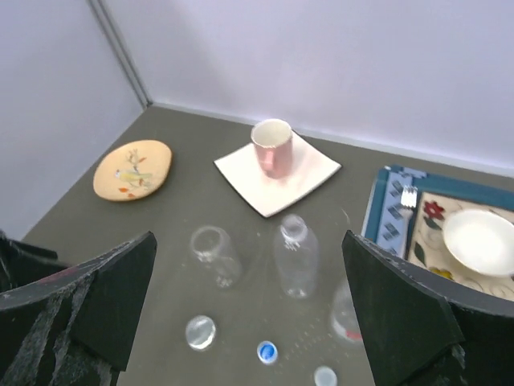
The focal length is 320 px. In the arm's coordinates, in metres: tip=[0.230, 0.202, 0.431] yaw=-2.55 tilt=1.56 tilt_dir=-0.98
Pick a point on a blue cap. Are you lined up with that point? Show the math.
Blue cap: at (267, 350)
Spot straight below the gripper: (289, 385)
Gap right in the picture ~ -0.031 m
Gap up in the picture ~ 0.049 m
Picture right, in the arm's axes = (cos(yaw), sin(yaw)) = (cos(-2.55), sin(-2.55)) = (-0.830, -0.558)
Picture up, in the arm's axes = (-sin(yaw), cos(yaw)) = (0.558, -0.830)
Move = gap right * picture right + gap up * picture up = -0.031 * (-0.830, -0.558) + 0.049 * (0.558, -0.830) = (0.053, -0.023) m
Goal = tip + move = (0.230, 0.202) + (0.053, -0.023) = (0.283, 0.179) m
Distance to move = sqrt(0.053**2 + (-0.023)**2) = 0.058 m
Lined up (within 0.02 m)? 0.058 >= 0.02, so no
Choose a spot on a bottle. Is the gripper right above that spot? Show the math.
Bottle: at (297, 253)
Spot straight below the gripper: (289, 385)
Gap right in the picture ~ 0.028 m
Gap up in the picture ~ 0.129 m
Picture right, in the arm's axes = (cos(yaw), sin(yaw)) = (cos(-2.55), sin(-2.55)) = (-0.830, -0.558)
Picture up, in the arm's axes = (-sin(yaw), cos(yaw)) = (0.558, -0.830)
Move = gap right * picture right + gap up * picture up = 0.028 * (-0.830, -0.558) + 0.129 * (0.558, -0.830) = (0.049, -0.123) m
Goal = tip + move = (0.230, 0.202) + (0.049, -0.123) = (0.279, 0.079) m
Distance to move = sqrt(0.049**2 + (-0.123)**2) = 0.132 m
Lined up (within 0.02 m)? 0.132 >= 0.02, so no
